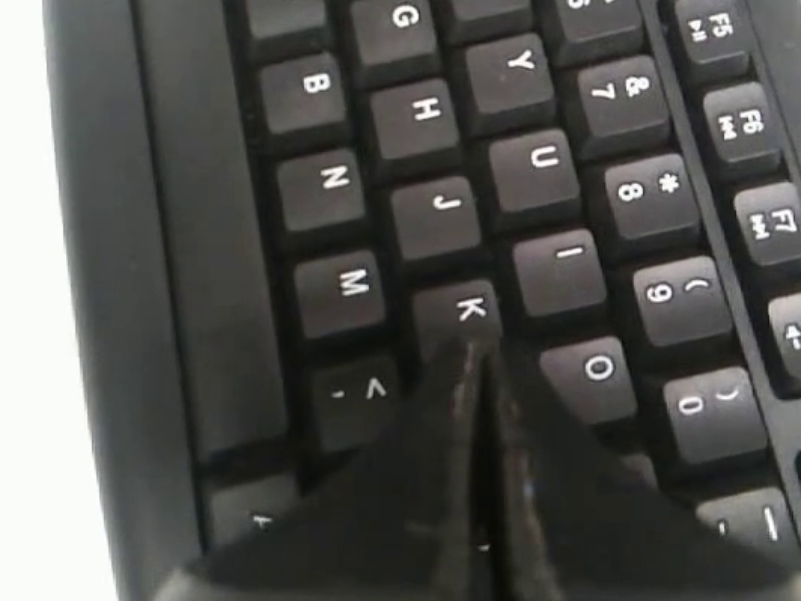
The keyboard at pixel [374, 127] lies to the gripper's left.
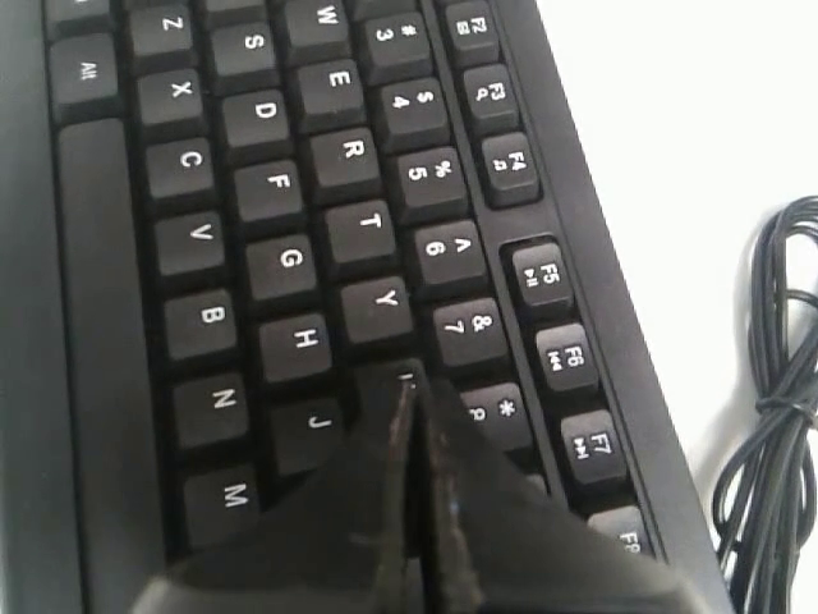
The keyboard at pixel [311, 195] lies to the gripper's left.
